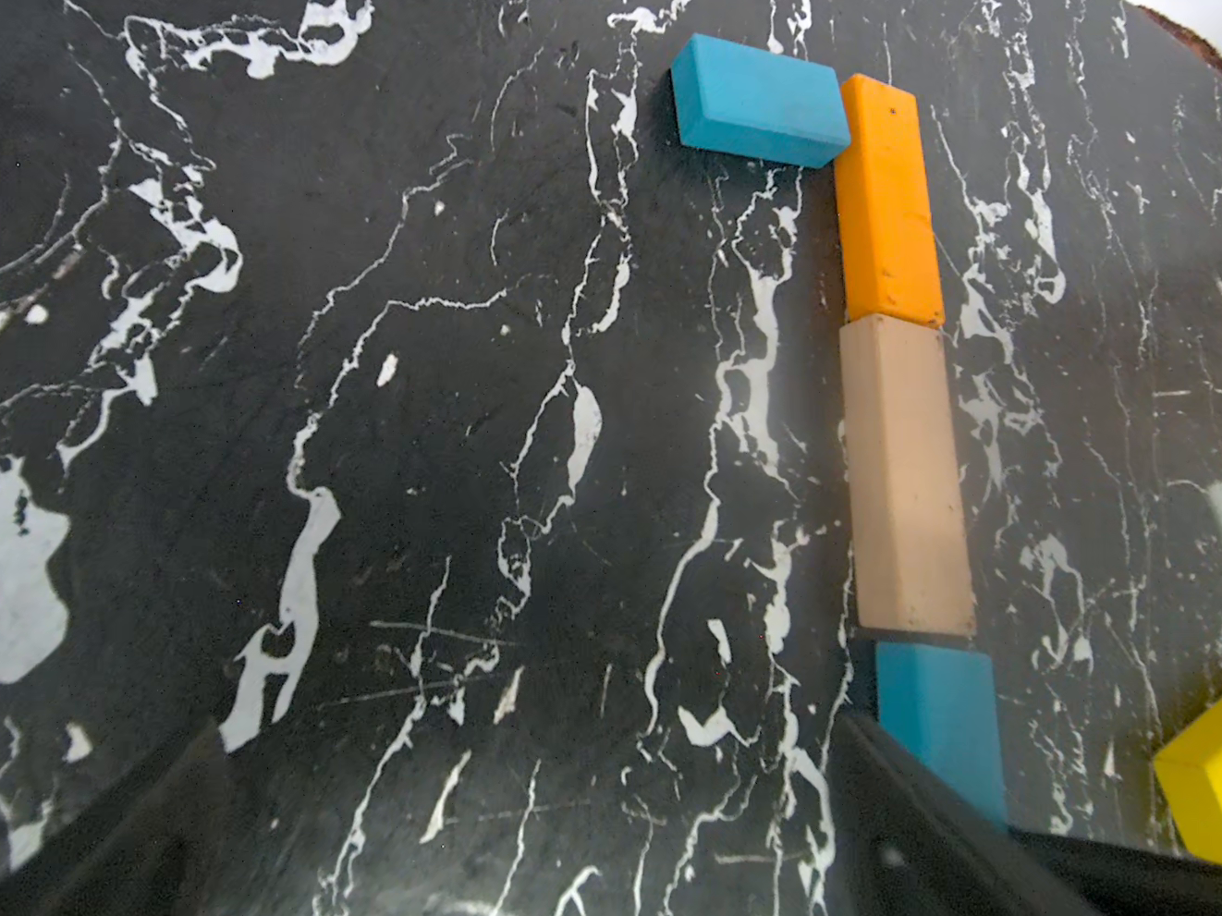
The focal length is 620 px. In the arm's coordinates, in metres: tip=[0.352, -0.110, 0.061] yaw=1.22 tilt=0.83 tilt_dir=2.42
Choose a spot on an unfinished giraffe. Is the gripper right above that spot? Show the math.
Unfinished giraffe: pixel (905, 473)
Spot straight below the gripper: (448, 699)
Offset right in the image ≈ 0.133 m
Offset up in the image ≈ 0.053 m
Image right, in the arm's axes = (cos(yaw), sin(yaw)) = (cos(1.22), sin(1.22)) = (0.344, 0.939)
Image up, in the arm's axes = (-sin(yaw), cos(yaw)) = (-0.939, 0.344)
Move = offset right * image right + offset up * image up = 0.133 * (0.344, 0.939) + 0.053 * (-0.939, 0.344) = (-0.004, 0.143) m
Target = tip + move = (0.352, -0.110) + (-0.004, 0.143) = (0.348, 0.033) m
Length of the move = sqrt((-0.004)^2 + 0.143^2) = 0.143 m
Lined up (within 0.02 m)? 0.143 >= 0.02, so no
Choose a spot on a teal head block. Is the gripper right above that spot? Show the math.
Teal head block: pixel (754, 103)
Spot straight below the gripper: (448, 699)
Offset right in the image ≈ 0.091 m
Offset up in the image ≈ 0.164 m
Image right, in the arm's axes = (cos(yaw), sin(yaw)) = (cos(1.22), sin(1.22)) = (0.344, 0.939)
Image up, in the arm's axes = (-sin(yaw), cos(yaw)) = (-0.939, 0.344)
Move = offset right * image right + offset up * image up = 0.091 * (0.344, 0.939) + 0.164 * (-0.939, 0.344) = (-0.123, 0.142) m
Target = tip + move = (0.352, -0.110) + (-0.123, 0.142) = (0.229, 0.032) m
Length of the move = sqrt((-0.123)^2 + 0.142^2) = 0.188 m
Lined up (within 0.02 m)? 0.188 >= 0.02, so no
